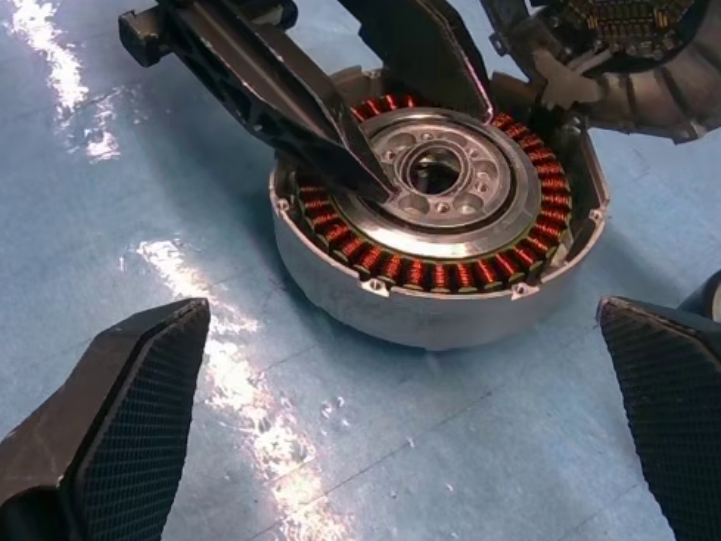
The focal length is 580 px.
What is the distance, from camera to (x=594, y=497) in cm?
14.7

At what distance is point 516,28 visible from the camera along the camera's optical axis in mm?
161

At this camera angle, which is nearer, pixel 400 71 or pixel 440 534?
pixel 440 534

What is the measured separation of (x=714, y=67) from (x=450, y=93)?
0.072m

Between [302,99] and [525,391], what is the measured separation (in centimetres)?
9.6

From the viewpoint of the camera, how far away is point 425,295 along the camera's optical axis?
0.139m

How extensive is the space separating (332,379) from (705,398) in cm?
9.8

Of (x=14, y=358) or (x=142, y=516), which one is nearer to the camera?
(x=142, y=516)

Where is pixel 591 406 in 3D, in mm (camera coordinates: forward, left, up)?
(156, -61, -36)

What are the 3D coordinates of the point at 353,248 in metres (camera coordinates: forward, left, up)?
(0.150, 0.002, 0.006)

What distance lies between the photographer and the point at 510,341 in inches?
6.54

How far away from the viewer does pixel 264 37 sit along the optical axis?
0.141 metres

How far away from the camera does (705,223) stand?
0.196 meters

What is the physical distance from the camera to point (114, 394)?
0.224 feet

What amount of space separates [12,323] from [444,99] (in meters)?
0.144

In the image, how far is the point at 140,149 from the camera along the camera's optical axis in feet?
0.670

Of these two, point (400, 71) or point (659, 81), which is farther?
point (400, 71)

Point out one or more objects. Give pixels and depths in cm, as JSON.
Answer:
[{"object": "housing", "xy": [441, 235], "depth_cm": 15.4}]
